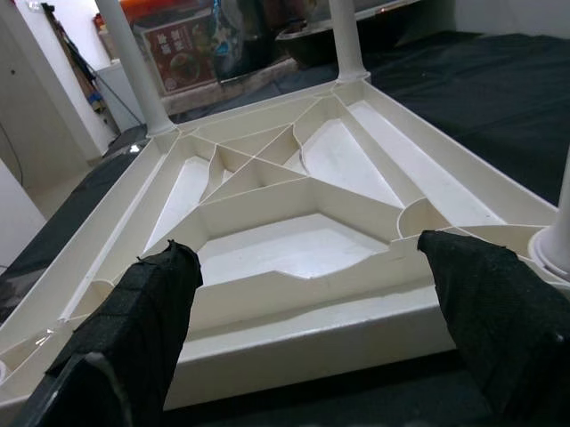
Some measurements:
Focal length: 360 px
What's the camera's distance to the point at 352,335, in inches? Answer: roughly 6.0 inches
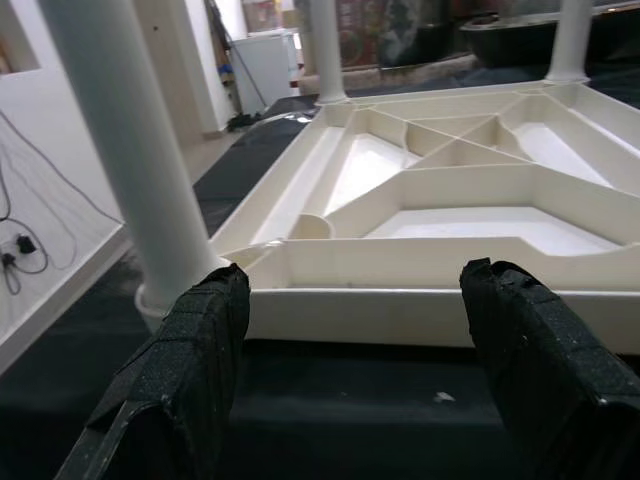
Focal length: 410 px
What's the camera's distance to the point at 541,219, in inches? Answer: roughly 11.0 inches
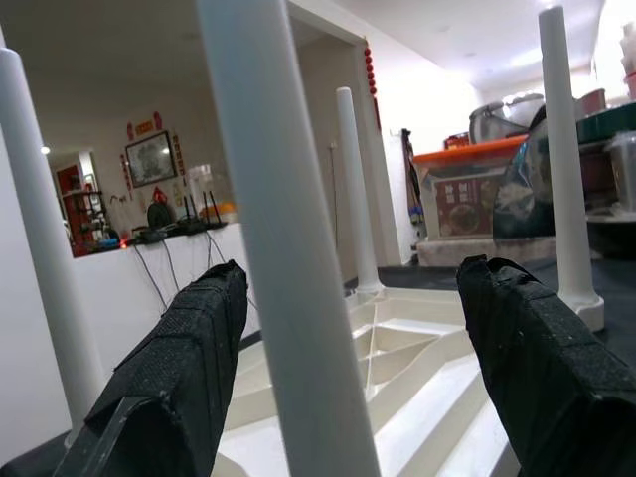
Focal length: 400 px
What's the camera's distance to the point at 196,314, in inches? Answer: roughly 3.0 inches
